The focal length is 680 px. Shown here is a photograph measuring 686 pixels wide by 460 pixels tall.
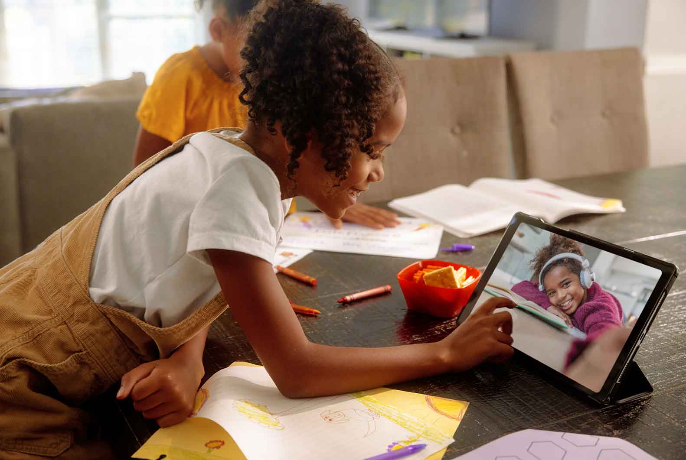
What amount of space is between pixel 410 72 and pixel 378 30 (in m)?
2.81

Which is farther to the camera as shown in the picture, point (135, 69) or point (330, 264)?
point (135, 69)

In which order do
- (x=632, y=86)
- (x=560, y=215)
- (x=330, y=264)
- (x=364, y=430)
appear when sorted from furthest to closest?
(x=632, y=86) > (x=560, y=215) > (x=330, y=264) > (x=364, y=430)

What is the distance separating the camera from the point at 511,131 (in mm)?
2309

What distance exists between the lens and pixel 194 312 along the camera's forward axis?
2.72 ft

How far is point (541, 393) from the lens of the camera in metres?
0.80

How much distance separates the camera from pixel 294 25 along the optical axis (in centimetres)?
80

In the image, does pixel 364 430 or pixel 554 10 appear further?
pixel 554 10

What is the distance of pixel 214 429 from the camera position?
731mm

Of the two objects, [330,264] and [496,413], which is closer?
[496,413]

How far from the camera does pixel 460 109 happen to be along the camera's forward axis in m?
2.14

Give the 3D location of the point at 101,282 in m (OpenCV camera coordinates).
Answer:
(-0.31, 0.07, 0.87)

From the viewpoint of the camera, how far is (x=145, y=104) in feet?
5.34

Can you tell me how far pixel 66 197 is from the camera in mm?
2482

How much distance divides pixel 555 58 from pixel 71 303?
72.9 inches

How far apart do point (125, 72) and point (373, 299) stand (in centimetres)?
534

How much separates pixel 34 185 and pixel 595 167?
196cm

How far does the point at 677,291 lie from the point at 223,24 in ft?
3.32

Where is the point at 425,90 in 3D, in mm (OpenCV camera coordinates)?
(248, -421, 2062)

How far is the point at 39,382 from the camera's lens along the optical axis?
82cm

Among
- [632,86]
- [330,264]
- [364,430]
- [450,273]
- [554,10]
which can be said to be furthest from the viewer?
[554,10]

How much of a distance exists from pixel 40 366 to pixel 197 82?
0.96 m

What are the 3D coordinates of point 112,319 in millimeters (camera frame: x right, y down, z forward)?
(-283, 110, 839)
